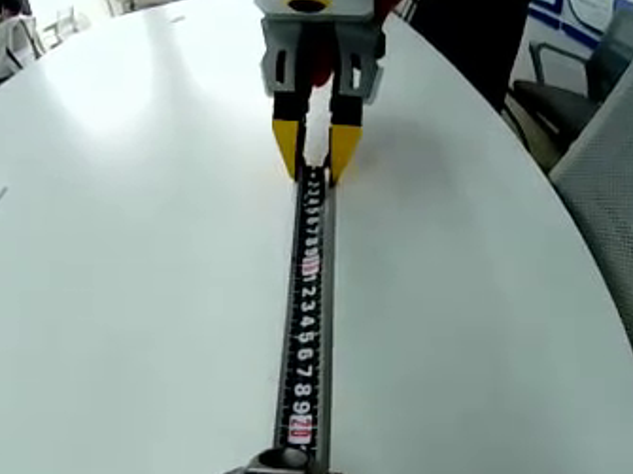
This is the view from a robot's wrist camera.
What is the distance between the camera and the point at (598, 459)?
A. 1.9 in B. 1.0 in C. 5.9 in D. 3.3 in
C
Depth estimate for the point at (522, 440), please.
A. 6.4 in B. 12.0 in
A
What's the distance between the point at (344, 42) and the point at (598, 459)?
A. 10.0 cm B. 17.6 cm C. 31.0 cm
C
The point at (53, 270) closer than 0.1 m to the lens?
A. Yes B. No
B
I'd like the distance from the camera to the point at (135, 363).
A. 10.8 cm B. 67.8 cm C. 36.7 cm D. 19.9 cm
D
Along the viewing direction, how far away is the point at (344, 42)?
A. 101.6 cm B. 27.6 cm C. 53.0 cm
B
